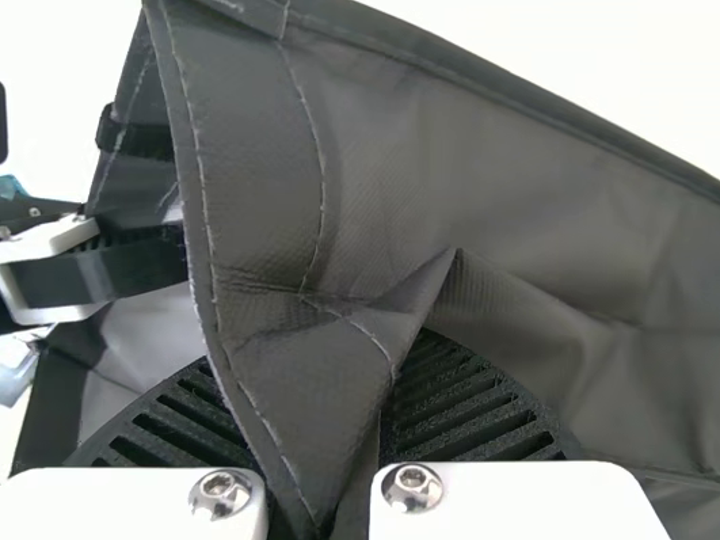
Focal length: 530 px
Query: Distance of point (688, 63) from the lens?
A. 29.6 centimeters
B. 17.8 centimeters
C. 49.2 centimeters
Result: C. 49.2 centimeters
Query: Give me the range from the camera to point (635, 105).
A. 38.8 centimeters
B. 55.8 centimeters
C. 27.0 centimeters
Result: B. 55.8 centimeters
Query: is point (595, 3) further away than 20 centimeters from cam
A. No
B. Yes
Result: B. Yes
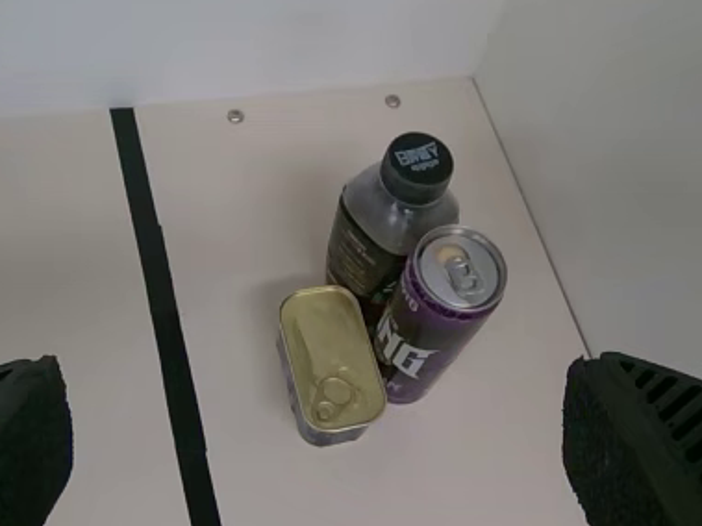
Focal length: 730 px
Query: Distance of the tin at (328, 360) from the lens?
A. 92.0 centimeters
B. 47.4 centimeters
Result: B. 47.4 centimeters
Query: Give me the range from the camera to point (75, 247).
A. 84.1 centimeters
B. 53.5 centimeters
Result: B. 53.5 centimeters
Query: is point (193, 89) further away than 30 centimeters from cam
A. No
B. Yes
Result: B. Yes
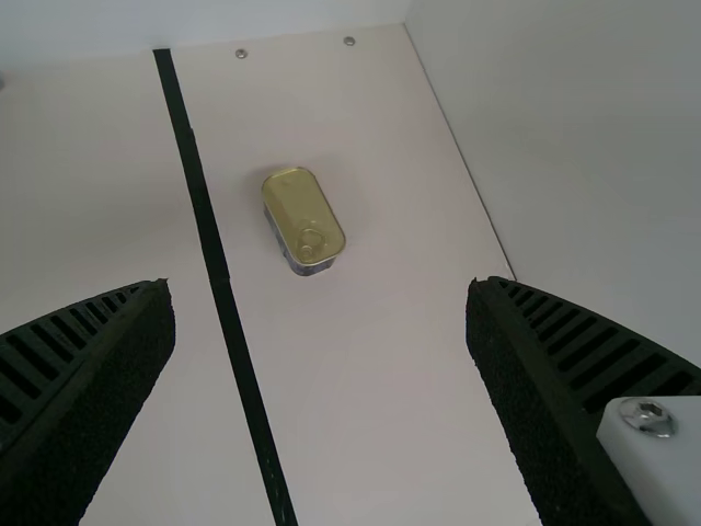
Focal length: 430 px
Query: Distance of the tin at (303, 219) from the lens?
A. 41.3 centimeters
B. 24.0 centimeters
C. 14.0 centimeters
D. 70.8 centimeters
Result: A. 41.3 centimeters
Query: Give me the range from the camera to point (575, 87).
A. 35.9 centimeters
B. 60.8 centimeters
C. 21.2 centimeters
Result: A. 35.9 centimeters
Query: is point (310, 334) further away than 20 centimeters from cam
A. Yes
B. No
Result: A. Yes
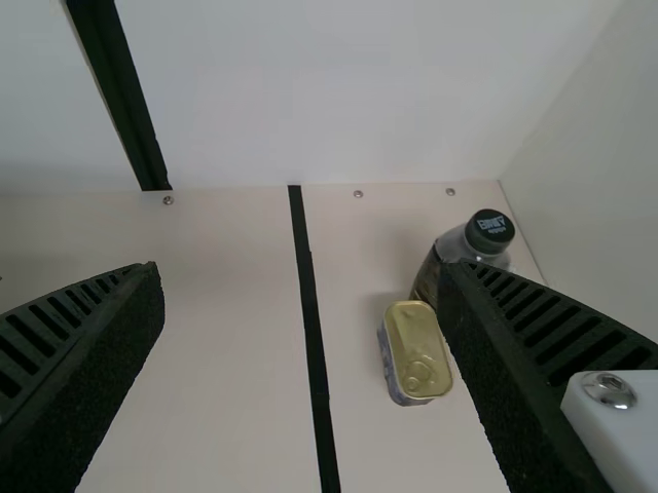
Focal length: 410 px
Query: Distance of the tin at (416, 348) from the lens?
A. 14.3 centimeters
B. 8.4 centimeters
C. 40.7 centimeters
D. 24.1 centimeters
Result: C. 40.7 centimeters
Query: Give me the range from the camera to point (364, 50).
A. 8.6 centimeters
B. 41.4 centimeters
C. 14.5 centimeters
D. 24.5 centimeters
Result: B. 41.4 centimeters
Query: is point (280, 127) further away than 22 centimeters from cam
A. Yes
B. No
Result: A. Yes
